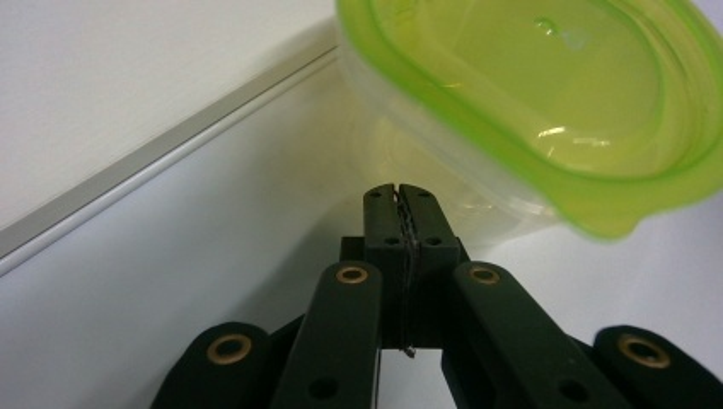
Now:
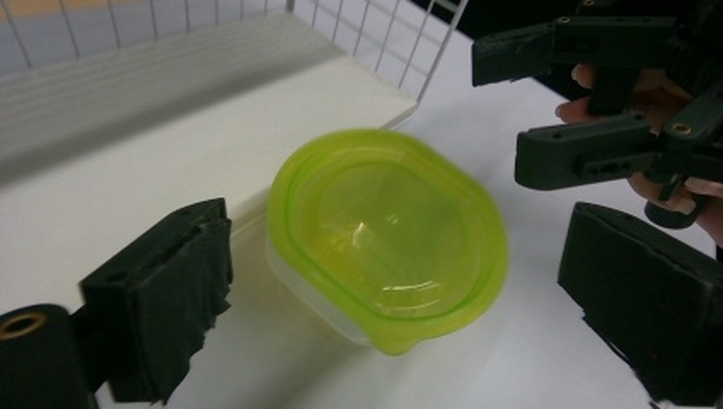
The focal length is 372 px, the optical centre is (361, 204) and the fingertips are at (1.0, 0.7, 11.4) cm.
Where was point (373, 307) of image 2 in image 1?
[548, 159]
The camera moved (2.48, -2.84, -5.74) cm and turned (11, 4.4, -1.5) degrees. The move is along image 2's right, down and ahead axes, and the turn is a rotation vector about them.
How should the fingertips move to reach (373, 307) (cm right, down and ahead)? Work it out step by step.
Same point in image 1: (548, 159)
Lens distortion: small
Without the rotation = (548, 159) rotated by (-11, -4.4, 1.5) degrees = (513, 235)
Parallax in x = 513 − 373 = 140 px
Pixels from centre = 513 − 361 = 152 px
Depth = (focal length × move right − pixels from centre × move ahead) / parallax = (372 × 2.48 − 152 × (-5.74)) / 140 = (922.56 − (-872.48)) / 140 = 1795.04 / 140 = 12.8 cm
Right of the camera = (x − centre x) × depth / focal length = (373 − 361) × 12.8 / 372 = 0.4 cm
Down from the camera = (y − centre y) × depth / focal length = (307 − 204) × 12.8 / 372 = 3.5 cm
From the fingertips = (right, down, depth) − fingertips = (0.4, 3.5, 12.8) − (1.0, 0.7, 11.4) = (-0.6, 2.8, 1.4) cm
Would the fingertips close on that exact spot? no
